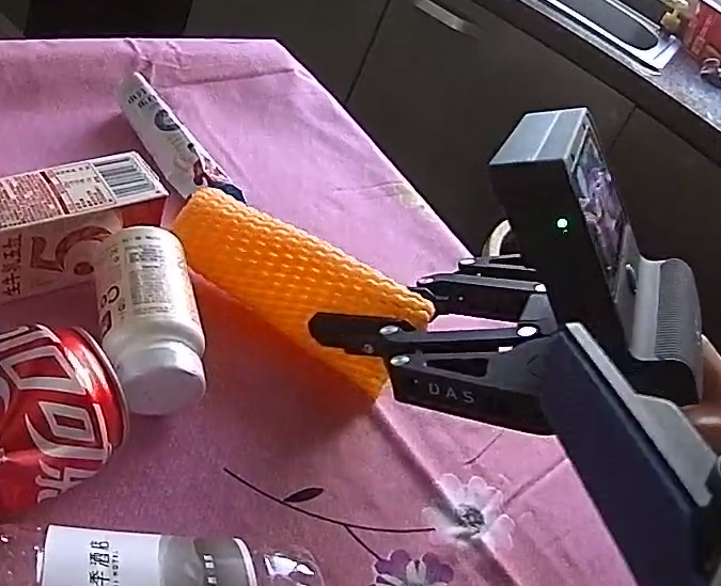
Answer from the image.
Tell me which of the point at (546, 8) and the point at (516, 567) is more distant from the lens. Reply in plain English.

The point at (546, 8) lies farther out.

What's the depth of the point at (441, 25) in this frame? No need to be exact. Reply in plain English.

Roughly 91cm from the viewpoint.

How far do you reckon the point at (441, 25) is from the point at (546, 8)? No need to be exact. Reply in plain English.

Around 16cm.

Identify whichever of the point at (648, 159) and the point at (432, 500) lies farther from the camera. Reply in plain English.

I think the point at (648, 159).

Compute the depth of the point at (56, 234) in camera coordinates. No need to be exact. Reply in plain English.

That's 28cm.

